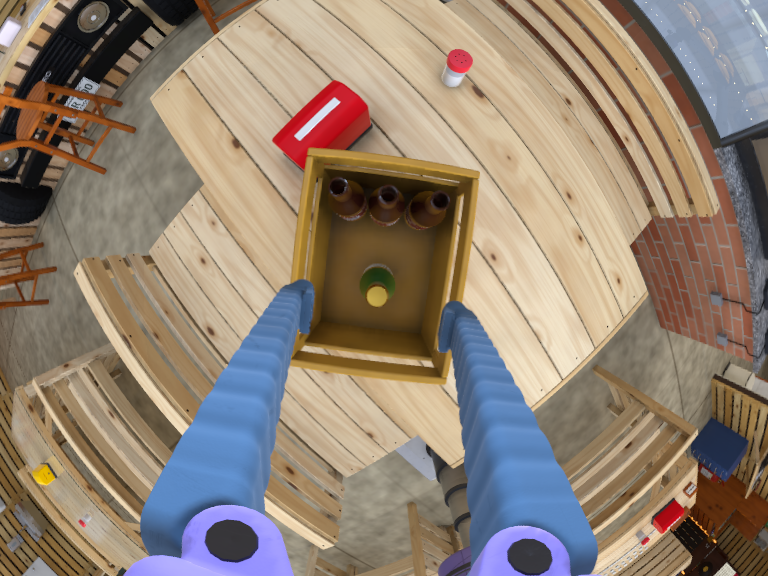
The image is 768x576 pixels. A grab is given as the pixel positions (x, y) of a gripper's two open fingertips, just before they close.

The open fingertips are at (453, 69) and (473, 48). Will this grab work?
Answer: No

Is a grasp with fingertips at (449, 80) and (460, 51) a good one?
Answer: Yes

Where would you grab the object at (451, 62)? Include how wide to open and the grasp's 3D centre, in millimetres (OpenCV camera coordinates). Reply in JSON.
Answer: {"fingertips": [[441, 59], [472, 73]], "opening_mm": 71, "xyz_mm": [152, -460, 505]}

